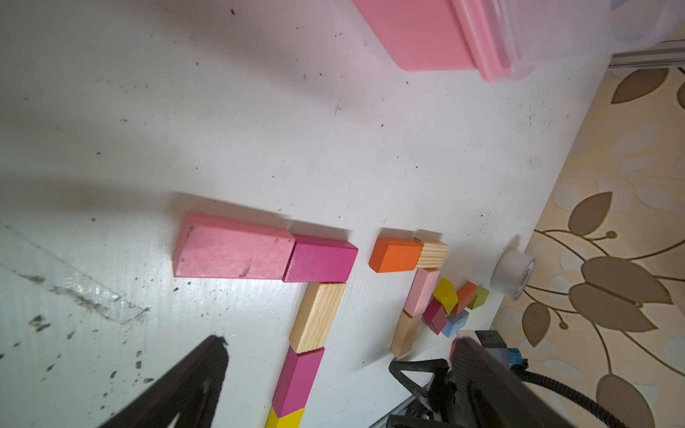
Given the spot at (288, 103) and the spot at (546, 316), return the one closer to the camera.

spot at (288, 103)

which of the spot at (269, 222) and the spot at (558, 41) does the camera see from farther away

spot at (269, 222)

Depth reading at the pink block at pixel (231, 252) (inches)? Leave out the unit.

5.1

